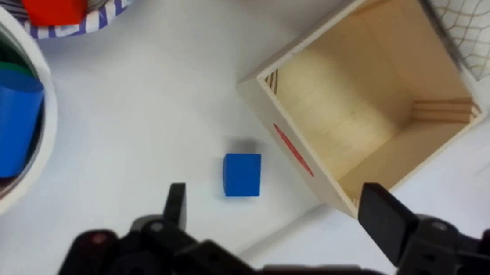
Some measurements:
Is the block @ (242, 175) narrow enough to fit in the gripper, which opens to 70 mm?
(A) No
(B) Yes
(B) Yes
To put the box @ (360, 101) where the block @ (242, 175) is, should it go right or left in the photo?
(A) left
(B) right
(A) left
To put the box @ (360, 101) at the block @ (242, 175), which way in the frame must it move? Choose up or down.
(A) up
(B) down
(B) down
